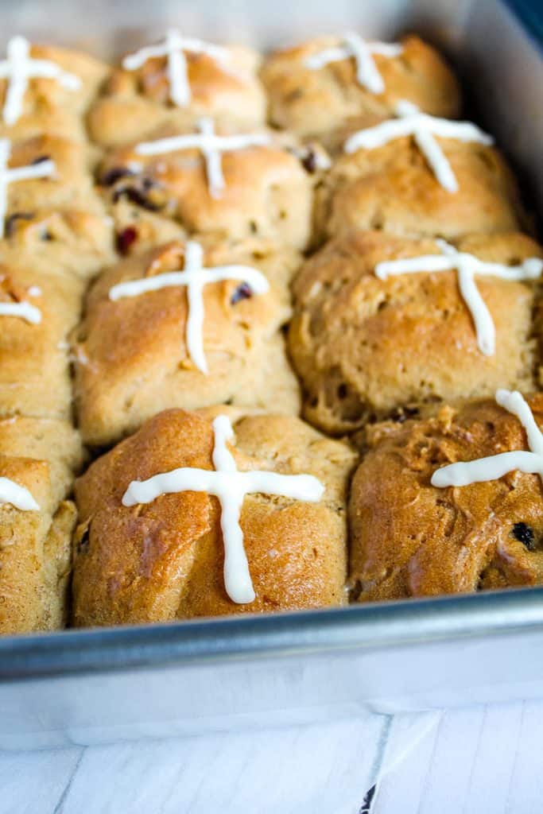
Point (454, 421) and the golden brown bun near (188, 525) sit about 7.7 cm from each other.
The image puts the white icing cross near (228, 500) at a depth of 28.4 cm.
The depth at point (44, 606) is 28.3 cm.
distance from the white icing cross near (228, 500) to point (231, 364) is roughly 5.8 cm
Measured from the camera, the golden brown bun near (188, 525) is 28.0 cm away.
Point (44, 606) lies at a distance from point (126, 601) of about 2.3 cm.
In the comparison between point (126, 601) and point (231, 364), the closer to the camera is point (126, 601).
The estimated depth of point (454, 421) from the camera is 29.9 cm.
